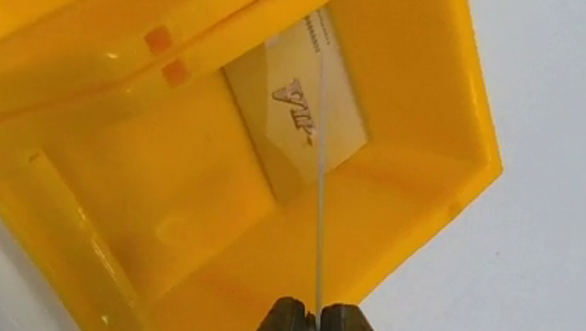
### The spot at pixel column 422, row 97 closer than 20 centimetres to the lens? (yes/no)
No.

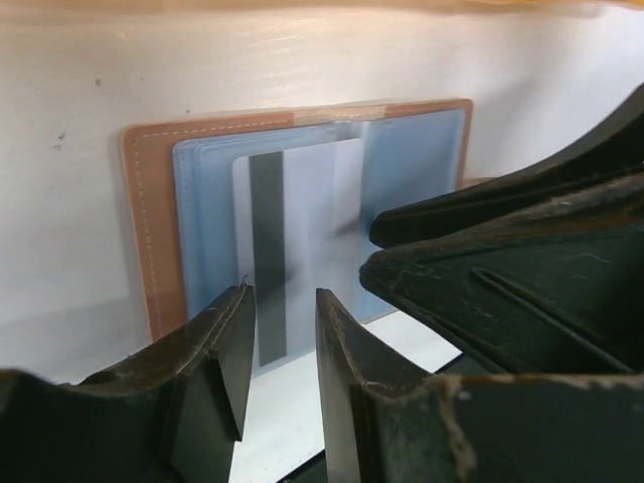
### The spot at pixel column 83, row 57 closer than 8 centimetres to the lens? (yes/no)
No.

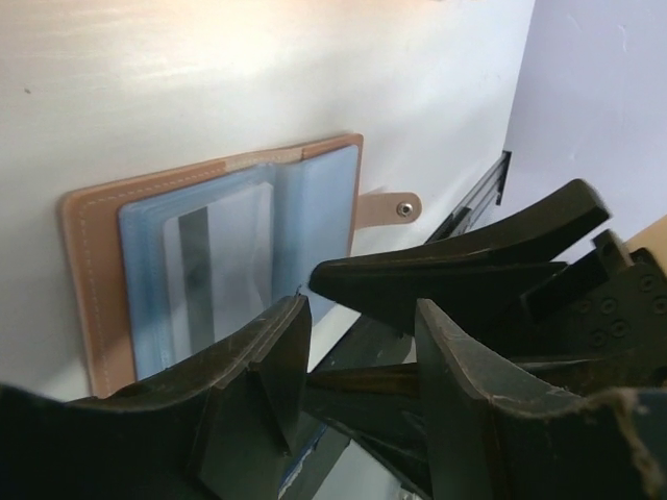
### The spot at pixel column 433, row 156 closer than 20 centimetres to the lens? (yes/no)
No.

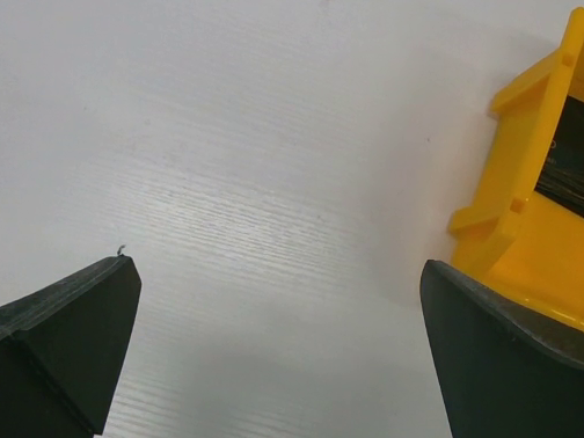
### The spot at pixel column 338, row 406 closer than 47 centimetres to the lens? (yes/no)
Yes.

